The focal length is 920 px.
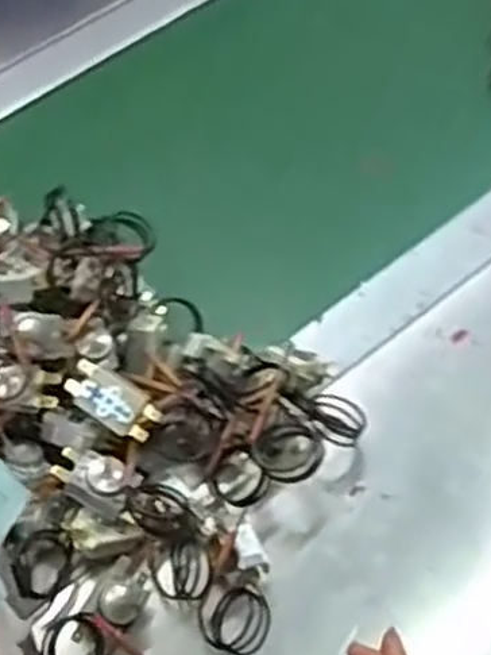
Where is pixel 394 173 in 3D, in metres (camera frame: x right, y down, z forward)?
(0.126, -0.129, 0.856)

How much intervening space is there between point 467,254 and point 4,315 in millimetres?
367

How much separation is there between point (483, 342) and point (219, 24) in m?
0.406

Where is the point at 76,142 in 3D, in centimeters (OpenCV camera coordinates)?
(-14.9, -15.8, 82.3)

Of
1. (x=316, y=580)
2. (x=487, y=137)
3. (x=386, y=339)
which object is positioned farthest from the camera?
(x=487, y=137)

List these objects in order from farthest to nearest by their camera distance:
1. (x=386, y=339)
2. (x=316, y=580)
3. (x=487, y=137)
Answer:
(x=487, y=137) → (x=386, y=339) → (x=316, y=580)

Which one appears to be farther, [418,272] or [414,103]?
[414,103]

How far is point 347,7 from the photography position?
3.007ft

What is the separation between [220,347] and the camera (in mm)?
579

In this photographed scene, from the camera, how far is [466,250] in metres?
0.735

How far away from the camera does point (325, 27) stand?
90.6cm

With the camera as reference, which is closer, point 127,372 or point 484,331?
point 127,372

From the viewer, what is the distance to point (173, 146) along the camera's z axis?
85.5 cm

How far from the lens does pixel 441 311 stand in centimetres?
69.3

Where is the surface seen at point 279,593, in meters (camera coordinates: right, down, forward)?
(0.022, 0.162, 0.551)

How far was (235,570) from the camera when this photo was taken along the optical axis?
52.2 centimetres

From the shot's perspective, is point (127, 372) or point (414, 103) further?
point (414, 103)

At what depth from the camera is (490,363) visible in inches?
26.28

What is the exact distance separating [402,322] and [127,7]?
1.375 feet

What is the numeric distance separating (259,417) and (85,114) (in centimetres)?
39.1

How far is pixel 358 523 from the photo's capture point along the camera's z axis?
1.899 ft

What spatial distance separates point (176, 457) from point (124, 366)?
70mm

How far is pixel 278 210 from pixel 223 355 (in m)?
0.296
